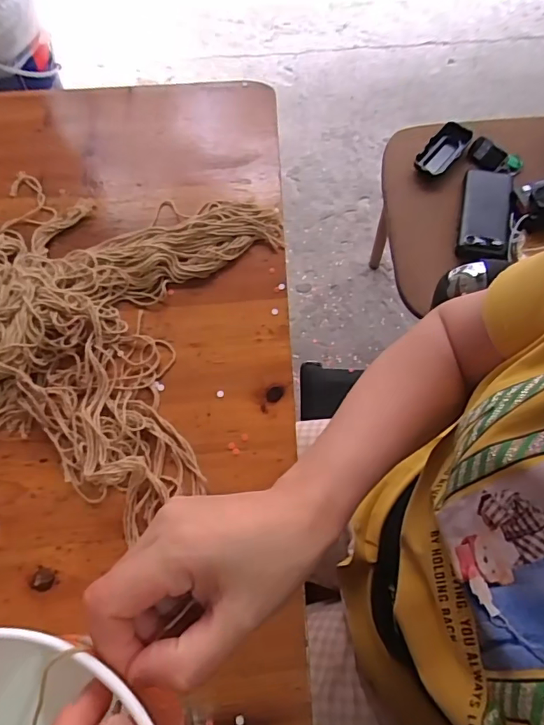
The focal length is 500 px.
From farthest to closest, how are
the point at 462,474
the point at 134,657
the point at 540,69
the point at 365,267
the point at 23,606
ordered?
the point at 540,69
the point at 365,267
the point at 23,606
the point at 462,474
the point at 134,657

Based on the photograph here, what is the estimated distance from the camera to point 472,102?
1396mm

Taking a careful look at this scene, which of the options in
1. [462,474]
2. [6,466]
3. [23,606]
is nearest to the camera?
[462,474]

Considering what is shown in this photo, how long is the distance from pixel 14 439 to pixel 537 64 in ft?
5.542

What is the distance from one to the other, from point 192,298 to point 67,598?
0.237 metres

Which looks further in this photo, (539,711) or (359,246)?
(359,246)

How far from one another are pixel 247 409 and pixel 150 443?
76 millimetres

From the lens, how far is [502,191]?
772 millimetres

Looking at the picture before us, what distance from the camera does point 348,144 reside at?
4.404 feet

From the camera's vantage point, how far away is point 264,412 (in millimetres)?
380

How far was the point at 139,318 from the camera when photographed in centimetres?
40.9

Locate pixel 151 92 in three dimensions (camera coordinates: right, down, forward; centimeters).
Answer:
(-12.1, -27.3, 50.5)

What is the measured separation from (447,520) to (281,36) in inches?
63.17

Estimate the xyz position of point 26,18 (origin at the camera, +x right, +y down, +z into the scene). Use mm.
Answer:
(-523, -732, 1063)

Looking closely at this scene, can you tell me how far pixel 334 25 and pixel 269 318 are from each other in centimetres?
146.7

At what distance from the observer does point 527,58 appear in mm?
1431

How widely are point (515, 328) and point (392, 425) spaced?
0.317 ft

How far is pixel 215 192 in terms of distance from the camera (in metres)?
0.457

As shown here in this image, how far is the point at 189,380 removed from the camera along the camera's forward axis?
1.282 ft

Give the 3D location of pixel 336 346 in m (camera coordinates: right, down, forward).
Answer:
(0.145, -0.037, 1.134)

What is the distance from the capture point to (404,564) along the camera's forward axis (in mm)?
354

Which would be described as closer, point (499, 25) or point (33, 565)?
point (33, 565)

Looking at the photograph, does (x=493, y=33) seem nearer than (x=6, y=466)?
No
